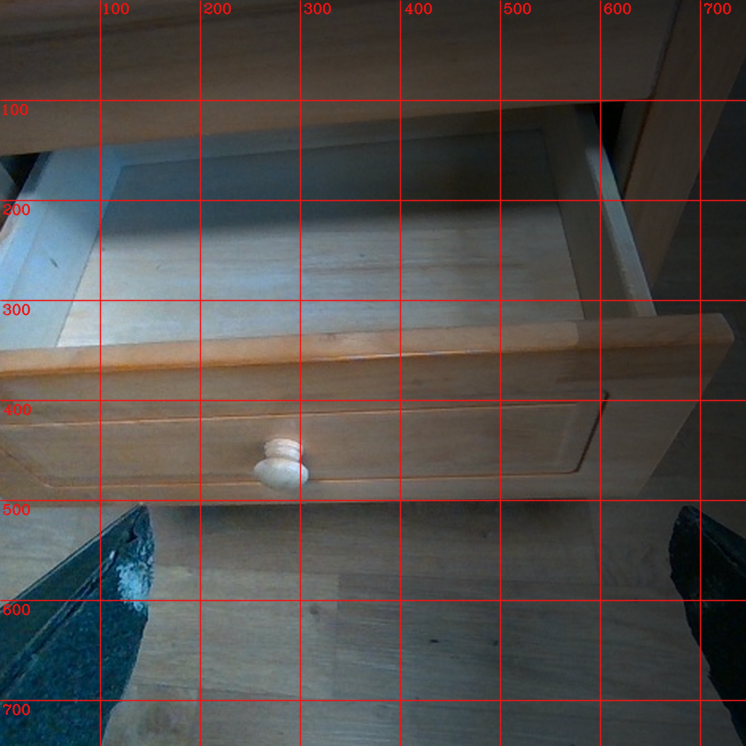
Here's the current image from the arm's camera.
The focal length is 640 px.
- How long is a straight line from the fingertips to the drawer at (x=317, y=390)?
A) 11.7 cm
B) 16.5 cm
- B
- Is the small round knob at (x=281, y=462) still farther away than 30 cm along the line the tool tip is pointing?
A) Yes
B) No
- B
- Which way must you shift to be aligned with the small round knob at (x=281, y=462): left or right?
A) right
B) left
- B
